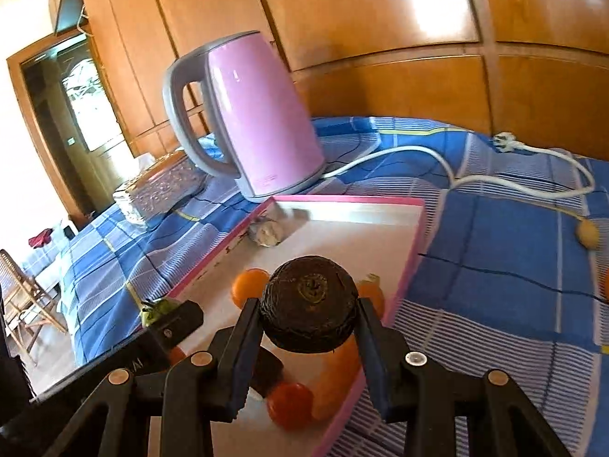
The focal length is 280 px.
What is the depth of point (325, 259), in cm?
11.8
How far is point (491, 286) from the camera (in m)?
0.186
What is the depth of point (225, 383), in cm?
6.8
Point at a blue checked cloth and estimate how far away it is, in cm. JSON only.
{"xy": [505, 290], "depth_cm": 17.8}
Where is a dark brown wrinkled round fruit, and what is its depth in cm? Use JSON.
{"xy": [309, 298], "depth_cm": 10.7}
